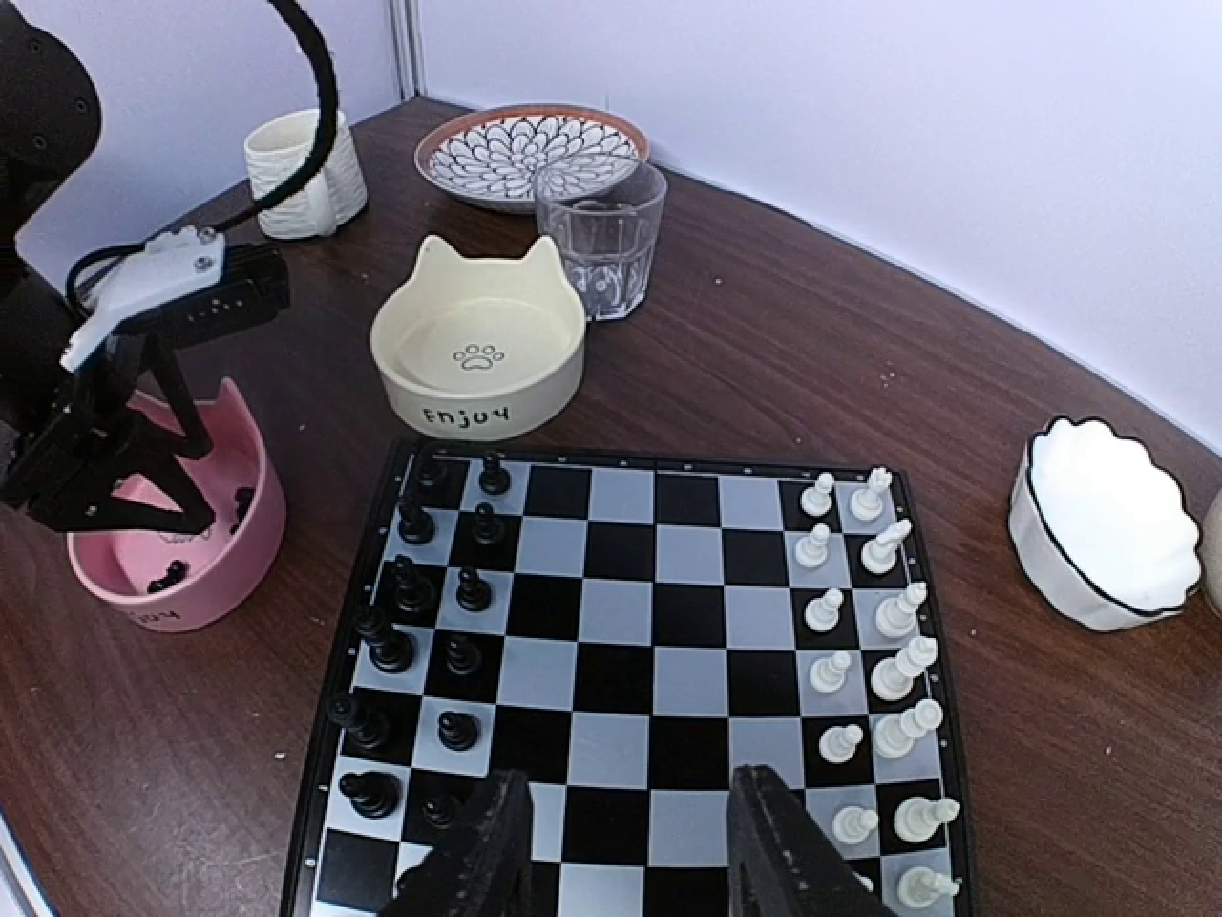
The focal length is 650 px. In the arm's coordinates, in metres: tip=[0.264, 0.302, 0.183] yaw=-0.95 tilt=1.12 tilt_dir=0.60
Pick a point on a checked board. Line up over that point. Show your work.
Checked board: pixel (646, 644)
Where the gripper would land: (616, 869)
Offset right in the image ≈ 0.013 m
Offset up in the image ≈ 0.096 m
Image right, in the arm's axes = (cos(yaw), sin(yaw)) = (cos(-0.95), sin(-0.95)) = (0.582, -0.813)
Image up, in the arm's axes = (-sin(yaw), cos(yaw)) = (0.813, 0.582)
Move = offset right × image right + offset up × image up = 0.013 × (0.582, -0.813) + 0.096 × (0.813, 0.582) = (0.086, 0.045) m
Target = tip + move = (0.264, 0.302) + (0.086, 0.045) = (0.350, 0.347) m
Distance to move = √(0.086² + 0.045²) = 0.097 m
Lined up before the move (within 0.02 m)? 0.097 ≥ 0.02, so no
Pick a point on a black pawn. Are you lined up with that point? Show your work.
Black pawn: pixel (371, 791)
Where the gripper would land: (616, 869)
Offset right in the image ≈ -0.093 m
Offset up in the image ≈ 0.023 m
Image right, in the arm's axes = (cos(yaw), sin(yaw)) = (cos(-0.95), sin(-0.95)) = (0.582, -0.813)
Image up, in the arm's axes = (-sin(yaw), cos(yaw)) = (0.813, 0.582)
Move = offset right × image right + offset up × image up = -0.093 × (0.582, -0.813) + 0.023 × (0.813, 0.582) = (-0.035, 0.089) m
Target = tip + move = (0.264, 0.302) + (-0.035, 0.089) = (0.229, 0.391) m
Distance to move = √((-0.035)² + 0.089²) = 0.096 m
Lined up (within 0.02 m)? 0.096 ≥ 0.02, so no
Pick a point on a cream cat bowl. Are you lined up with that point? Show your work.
Cream cat bowl: pixel (478, 342)
Where the gripper would land: (616, 869)
Offset right in the image ≈ -0.084 m
Offset up in the image ≈ 0.294 m
Image right, in the arm's axes = (cos(yaw), sin(yaw)) = (cos(-0.95), sin(-0.95)) = (0.582, -0.813)
Image up, in the arm's axes = (-sin(yaw), cos(yaw)) = (0.813, 0.582)
Move = offset right × image right + offset up × image up = -0.084 × (0.582, -0.813) + 0.294 × (0.813, 0.582) = (0.190, 0.239) m
Target = tip + move = (0.264, 0.302) + (0.190, 0.239) = (0.454, 0.541) m
Distance to move = √(0.190² + 0.239²) = 0.305 m
Lined up (within 0.02 m)? 0.305 ≥ 0.02, so no
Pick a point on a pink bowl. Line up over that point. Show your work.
Pink bowl: pixel (117, 564)
Where the gripper would land: (616, 869)
Offset right in the image ≈ -0.274 m
Offset up in the image ≈ 0.121 m
Image right, in the arm's axes = (cos(yaw), sin(yaw)) = (cos(-0.95), sin(-0.95)) = (0.582, -0.813)
Image up, in the arm's axes = (-sin(yaw), cos(yaw)) = (0.813, 0.582)
Move = offset right × image right + offset up × image up = -0.274 × (0.582, -0.813) + 0.121 × (0.813, 0.582) = (-0.061, 0.293) m
Target = tip + move = (0.264, 0.302) + (-0.061, 0.293) = (0.203, 0.595) m
Distance to move = √((-0.061)² + 0.293²) = 0.299 m
Lined up before the move (within 0.02 m)? 0.299 ≥ 0.02, so no
